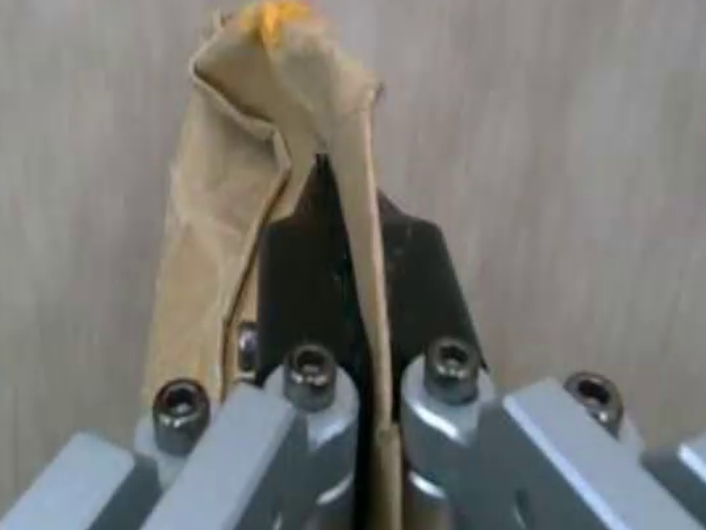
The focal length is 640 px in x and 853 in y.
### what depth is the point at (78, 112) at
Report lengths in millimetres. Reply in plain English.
Seen from the camera, the point at (78, 112) lies at a depth of 262 millimeters.

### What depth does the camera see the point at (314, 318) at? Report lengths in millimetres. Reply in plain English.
The scene depth at the point at (314, 318) is 107 millimeters.

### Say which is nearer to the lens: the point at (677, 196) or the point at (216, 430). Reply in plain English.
Of the point at (677, 196) and the point at (216, 430), the shallower in depth is the point at (216, 430).

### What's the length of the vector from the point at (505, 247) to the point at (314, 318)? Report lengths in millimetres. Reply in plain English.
The real-world distance between the point at (505, 247) and the point at (314, 318) is approximately 173 millimeters.

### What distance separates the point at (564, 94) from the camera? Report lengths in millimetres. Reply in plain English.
The distance between the lens and the point at (564, 94) is 293 millimeters.

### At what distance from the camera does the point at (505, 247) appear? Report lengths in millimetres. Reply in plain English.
From where the picture was taken, the point at (505, 247) is about 265 millimeters away.

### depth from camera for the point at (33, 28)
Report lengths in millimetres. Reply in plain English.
The z-distance from the camera to the point at (33, 28) is 272 millimeters.

